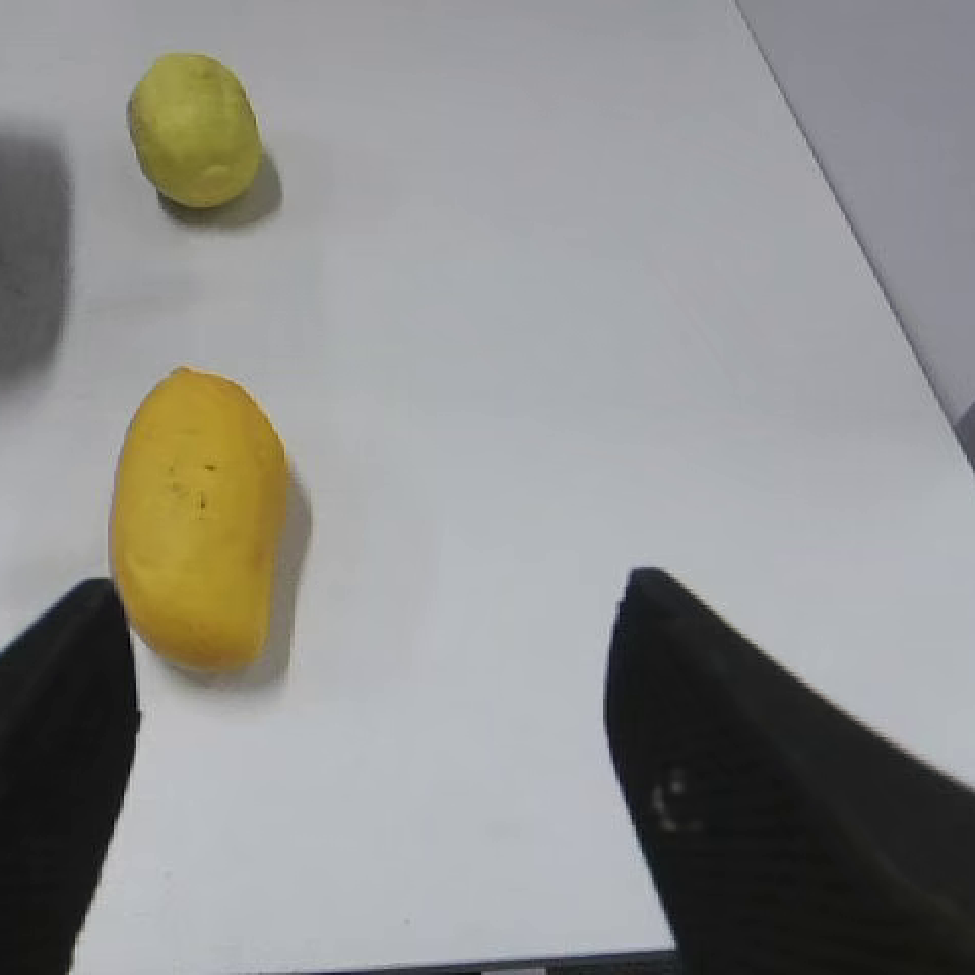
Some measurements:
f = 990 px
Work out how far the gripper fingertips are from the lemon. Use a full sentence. The distance separating the lemon from the fingertips is 36.1 cm.
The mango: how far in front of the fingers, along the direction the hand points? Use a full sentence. The remaining forward travel before the fingers are even with the mango is 17.5 cm.
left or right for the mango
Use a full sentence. In this image, the mango sits on the gripper's left.
